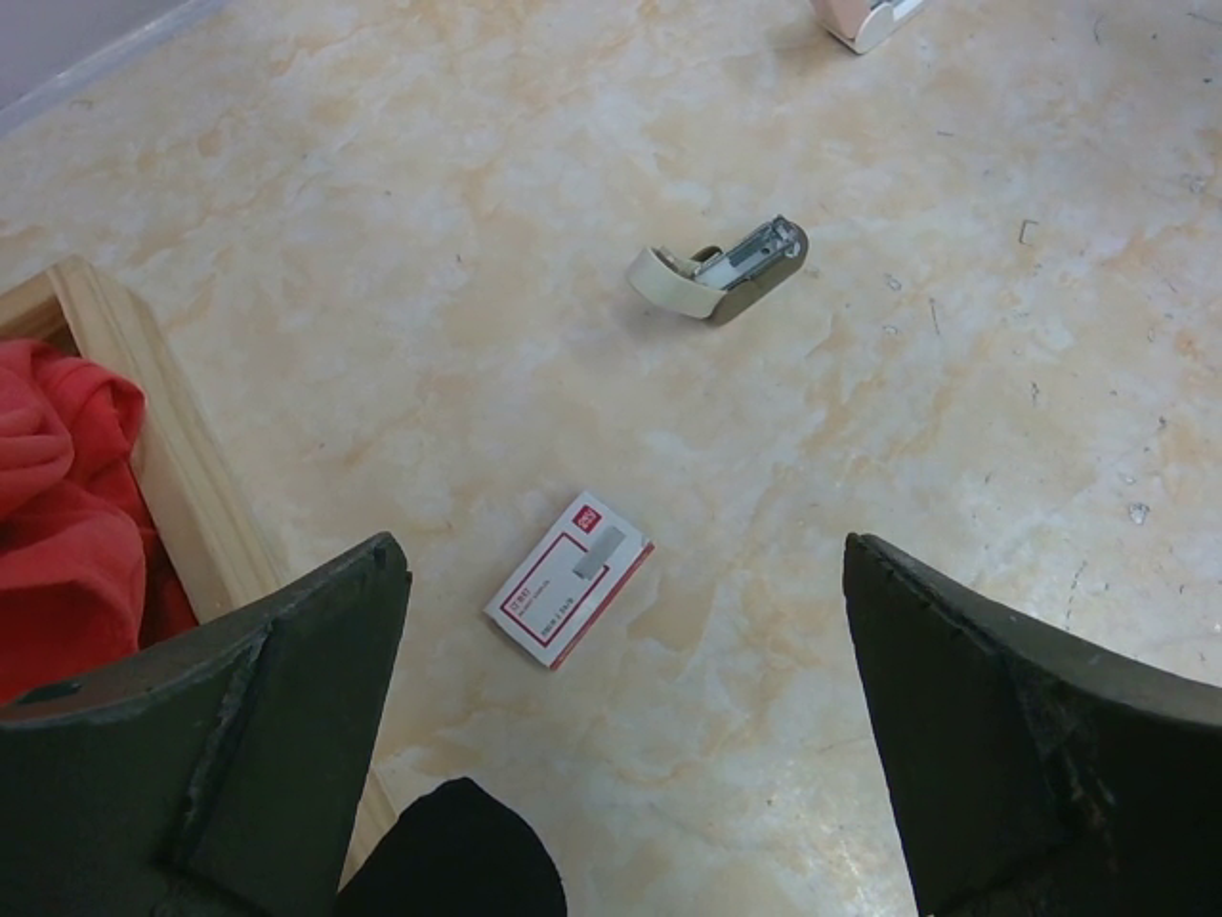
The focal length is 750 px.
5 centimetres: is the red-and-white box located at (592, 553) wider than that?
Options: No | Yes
No
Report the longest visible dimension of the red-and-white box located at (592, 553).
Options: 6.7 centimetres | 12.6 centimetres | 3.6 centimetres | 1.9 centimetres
6.7 centimetres
